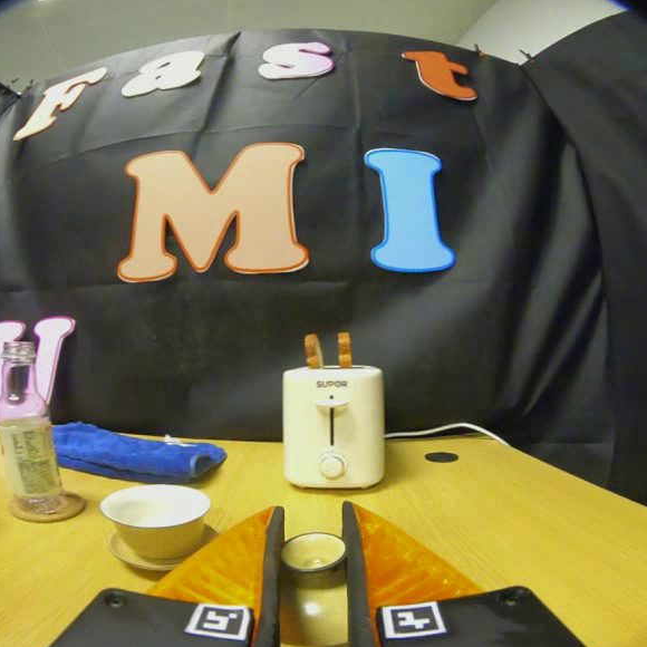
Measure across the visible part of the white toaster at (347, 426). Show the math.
Physical span ≈ 13.8 cm
Endpoints: (282, 426), (384, 426)
Span in the image = 384 − 282 = 102 px
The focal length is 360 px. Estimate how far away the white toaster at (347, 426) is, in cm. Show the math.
Distance = focal length × physical span / span in the image = 360 × 13.8 / 102 = 48.7 cm
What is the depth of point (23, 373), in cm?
29.2
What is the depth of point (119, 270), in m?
0.68
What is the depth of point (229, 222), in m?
0.67
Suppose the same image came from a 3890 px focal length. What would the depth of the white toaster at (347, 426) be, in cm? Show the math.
Distance = focal length × physical span / span in the image = 3890 × 13.8 / 102 = 526.3 cm
